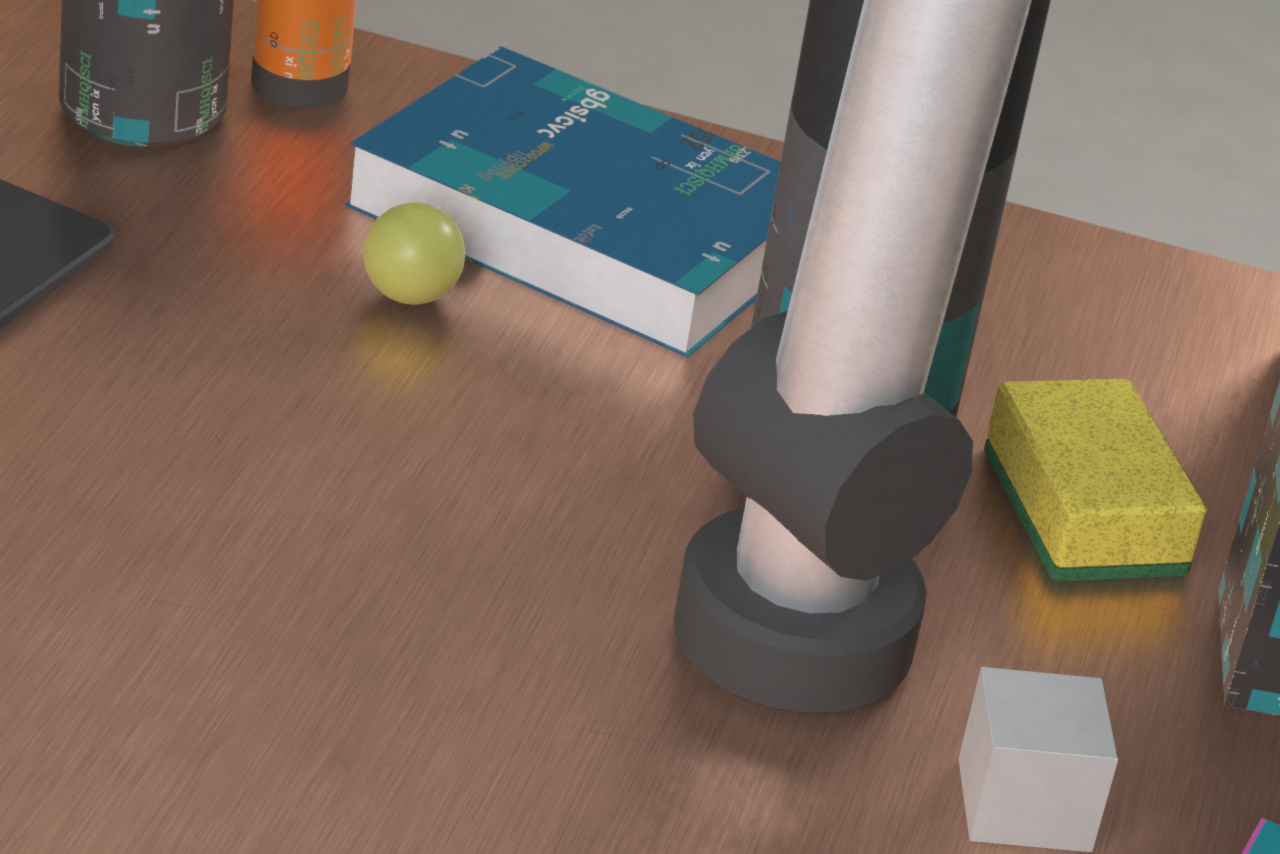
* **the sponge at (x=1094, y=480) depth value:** 1.28 metres
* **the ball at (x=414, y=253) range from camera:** 1.35 metres
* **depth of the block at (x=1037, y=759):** 1.12 metres
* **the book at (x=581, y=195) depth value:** 1.41 metres
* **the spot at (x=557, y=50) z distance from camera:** 2.86 metres
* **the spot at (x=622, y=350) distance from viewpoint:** 1.37 metres
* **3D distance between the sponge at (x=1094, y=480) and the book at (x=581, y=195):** 0.27 metres
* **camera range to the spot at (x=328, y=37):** 1.48 metres
